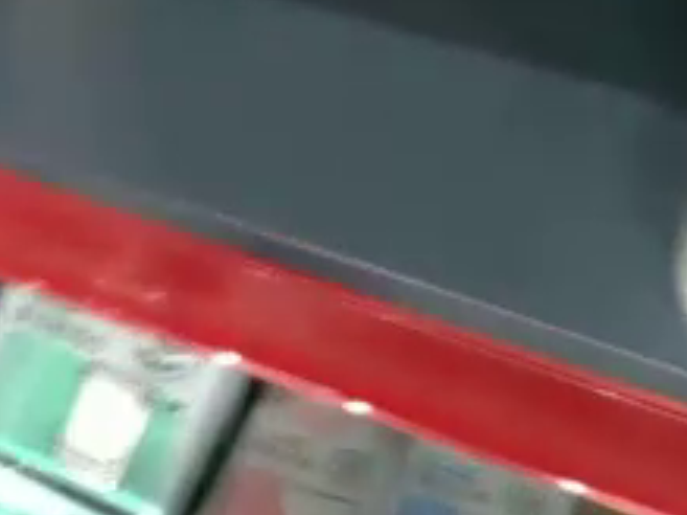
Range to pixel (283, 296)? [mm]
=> Around 332 mm
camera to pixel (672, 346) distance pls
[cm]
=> Around 32.1 cm
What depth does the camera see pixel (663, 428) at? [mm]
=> Around 312 mm
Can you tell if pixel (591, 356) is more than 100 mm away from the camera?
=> Yes
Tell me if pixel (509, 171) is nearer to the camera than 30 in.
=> Yes
